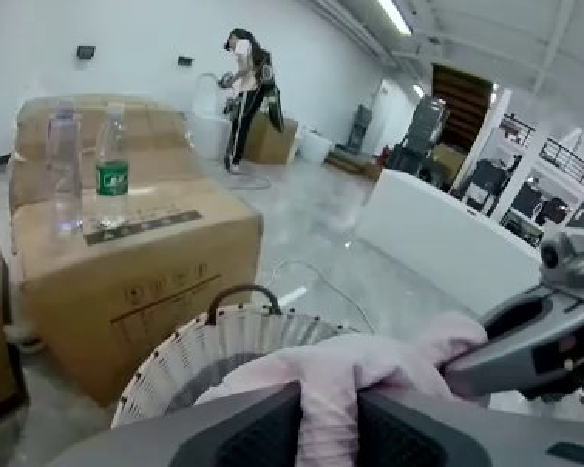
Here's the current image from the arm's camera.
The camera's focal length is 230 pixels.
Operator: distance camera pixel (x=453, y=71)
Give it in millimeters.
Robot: Depth: 3482 millimeters.
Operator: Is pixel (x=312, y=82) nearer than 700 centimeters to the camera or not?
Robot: Yep
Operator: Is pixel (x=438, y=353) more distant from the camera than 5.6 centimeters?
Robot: Yep
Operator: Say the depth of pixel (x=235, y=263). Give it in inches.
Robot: It's about 24.0 inches away.
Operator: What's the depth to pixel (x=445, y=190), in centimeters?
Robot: The camera is 351.3 centimeters from pixel (x=445, y=190).
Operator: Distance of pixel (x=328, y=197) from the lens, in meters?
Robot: Its depth is about 2.557 meters.
